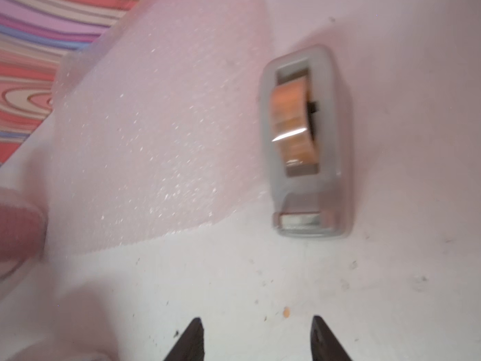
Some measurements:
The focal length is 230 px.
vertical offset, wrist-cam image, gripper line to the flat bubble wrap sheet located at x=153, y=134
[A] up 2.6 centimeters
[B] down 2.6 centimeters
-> [A]
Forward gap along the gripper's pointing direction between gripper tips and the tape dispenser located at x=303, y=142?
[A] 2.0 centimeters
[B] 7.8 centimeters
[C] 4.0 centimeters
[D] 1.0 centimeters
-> [B]
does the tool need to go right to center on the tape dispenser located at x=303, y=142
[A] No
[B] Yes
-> [B]
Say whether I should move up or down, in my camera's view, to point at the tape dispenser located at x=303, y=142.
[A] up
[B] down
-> [A]
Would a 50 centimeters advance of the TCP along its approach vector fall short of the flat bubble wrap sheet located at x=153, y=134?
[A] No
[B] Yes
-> [A]
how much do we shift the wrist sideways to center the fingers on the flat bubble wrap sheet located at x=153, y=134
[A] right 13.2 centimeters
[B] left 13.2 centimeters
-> [B]
